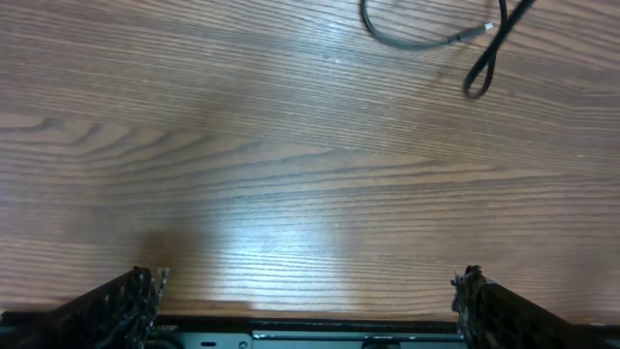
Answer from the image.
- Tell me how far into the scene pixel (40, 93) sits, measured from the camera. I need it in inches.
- about 10.3 inches
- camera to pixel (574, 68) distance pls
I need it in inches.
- about 12.1 inches
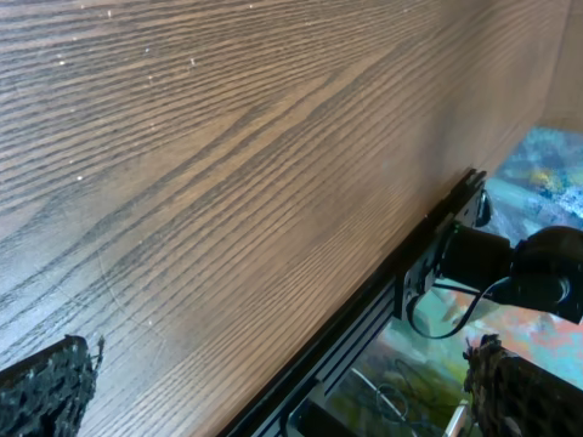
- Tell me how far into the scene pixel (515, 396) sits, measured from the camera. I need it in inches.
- about 3.1 inches
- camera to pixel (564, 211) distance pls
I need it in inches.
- about 35.2 inches
